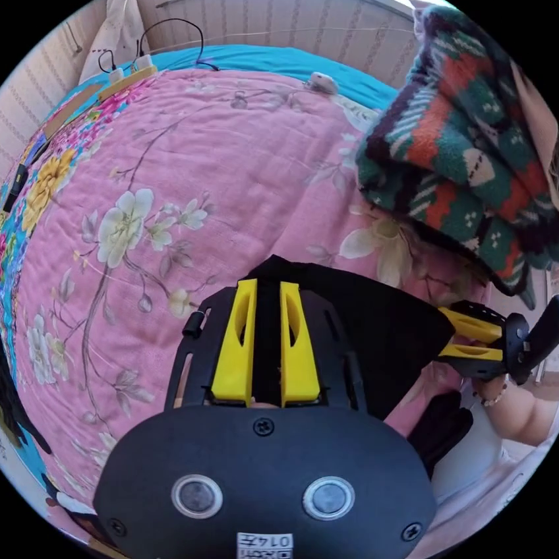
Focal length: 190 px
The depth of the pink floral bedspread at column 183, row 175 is 172 mm.
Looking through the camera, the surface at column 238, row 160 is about 182 mm away.
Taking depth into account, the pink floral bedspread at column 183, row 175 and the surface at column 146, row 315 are 154 mm apart.
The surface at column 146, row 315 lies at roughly 144 mm from the camera.
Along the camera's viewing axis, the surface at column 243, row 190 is 176 mm out.
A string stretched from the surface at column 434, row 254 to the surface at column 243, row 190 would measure 246 mm.
